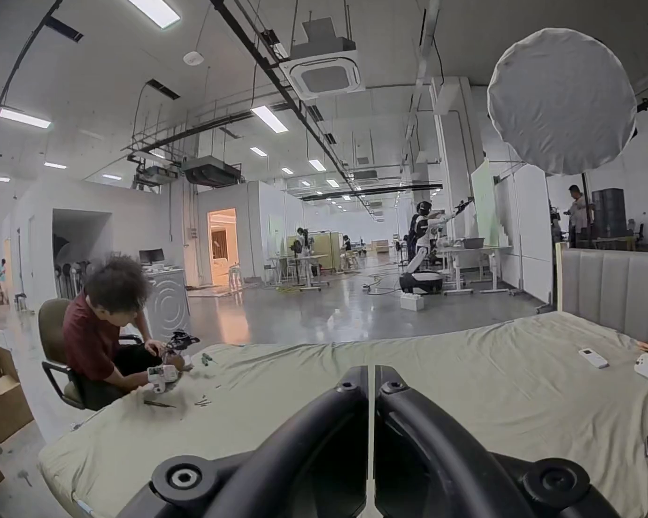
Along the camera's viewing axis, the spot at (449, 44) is 4.0 m out.
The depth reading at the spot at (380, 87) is 6.0 m.
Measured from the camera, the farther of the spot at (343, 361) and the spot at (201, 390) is the spot at (343, 361).
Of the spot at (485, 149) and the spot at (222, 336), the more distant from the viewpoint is the spot at (485, 149).
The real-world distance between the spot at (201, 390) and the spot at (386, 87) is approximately 7.4 m.
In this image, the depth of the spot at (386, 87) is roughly 6.0 m.
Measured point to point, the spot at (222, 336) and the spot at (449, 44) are 6.8 m apart.
